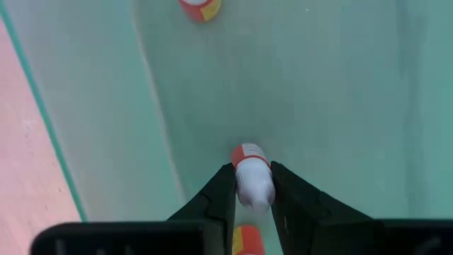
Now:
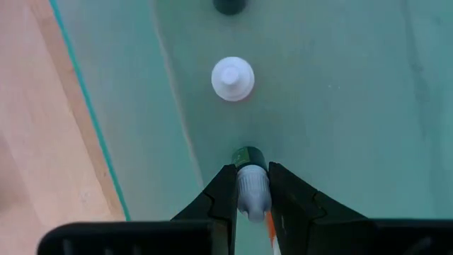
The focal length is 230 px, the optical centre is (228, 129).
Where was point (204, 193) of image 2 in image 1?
on the gripper
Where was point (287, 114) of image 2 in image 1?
[258, 42]
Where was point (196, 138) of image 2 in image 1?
[155, 66]
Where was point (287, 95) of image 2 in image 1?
[260, 19]
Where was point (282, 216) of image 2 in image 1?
on the gripper
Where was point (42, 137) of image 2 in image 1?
out of view
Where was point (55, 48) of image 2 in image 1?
out of view
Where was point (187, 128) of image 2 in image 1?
[144, 54]
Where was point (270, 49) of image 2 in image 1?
out of view
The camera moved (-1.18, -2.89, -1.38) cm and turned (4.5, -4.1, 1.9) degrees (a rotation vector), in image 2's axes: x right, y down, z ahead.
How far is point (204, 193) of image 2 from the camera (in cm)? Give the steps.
Same point in image 1: it moves with the camera, so can't triangulate
Depth by eye ≈ 7.5 cm
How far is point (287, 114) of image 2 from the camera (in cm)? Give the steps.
Same point in image 1: (258, 42)
Lens distortion: small
With the camera's turn undone = (258, 42) rotated by (-4.5, 4.1, -1.9) degrees = (271, 60)
Disparity in y = 60 − 114 = -54 px
Pixels from centre = 60 − 129 = -69 px
Depth = (focal length × move down − pixels from centre × move ahead) / disparity = (230 × (-2.89) − (-69) × (-1.38)) / (-54) = (-664.7 − 95.22) / (-54) = -759.92 / (-54) = 14.1 cm
